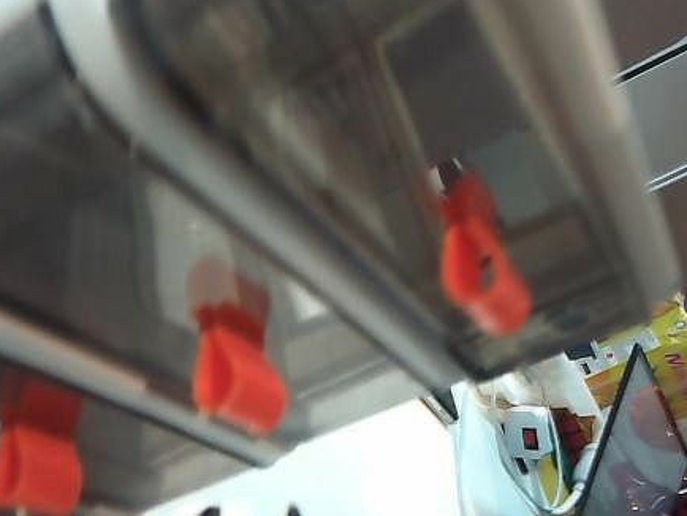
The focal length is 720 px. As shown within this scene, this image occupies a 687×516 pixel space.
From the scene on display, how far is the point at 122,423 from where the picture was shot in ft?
0.514

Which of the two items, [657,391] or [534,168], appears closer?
[534,168]

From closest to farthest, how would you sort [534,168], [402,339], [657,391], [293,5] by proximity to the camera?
1. [293,5]
2. [534,168]
3. [402,339]
4. [657,391]

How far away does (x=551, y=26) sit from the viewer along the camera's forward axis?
96 millimetres

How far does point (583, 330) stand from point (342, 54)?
0.095 meters

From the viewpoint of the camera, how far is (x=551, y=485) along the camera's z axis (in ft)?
2.109

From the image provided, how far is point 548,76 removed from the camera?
10.2 cm

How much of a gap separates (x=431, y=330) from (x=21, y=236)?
84mm

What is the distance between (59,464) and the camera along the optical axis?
147 mm

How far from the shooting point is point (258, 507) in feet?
0.891

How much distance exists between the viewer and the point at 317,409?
175 millimetres

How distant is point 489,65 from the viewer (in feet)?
0.328

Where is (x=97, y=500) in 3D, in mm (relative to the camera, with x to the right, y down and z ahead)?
(-65, 64, 190)

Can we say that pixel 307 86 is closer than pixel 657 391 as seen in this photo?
Yes

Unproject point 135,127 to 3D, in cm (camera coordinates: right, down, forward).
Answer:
(-2.8, -1.7, 9.4)

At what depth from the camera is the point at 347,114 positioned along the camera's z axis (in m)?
0.104

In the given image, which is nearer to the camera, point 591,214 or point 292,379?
point 591,214

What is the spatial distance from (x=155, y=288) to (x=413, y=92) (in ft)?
0.188

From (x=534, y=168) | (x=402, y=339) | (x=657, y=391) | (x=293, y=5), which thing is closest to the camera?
(x=293, y=5)

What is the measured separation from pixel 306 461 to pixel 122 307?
0.216 meters

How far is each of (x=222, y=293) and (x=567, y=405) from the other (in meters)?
0.636

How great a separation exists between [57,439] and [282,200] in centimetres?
7.6

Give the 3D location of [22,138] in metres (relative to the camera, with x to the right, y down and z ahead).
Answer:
(-0.044, -0.017, 0.099)
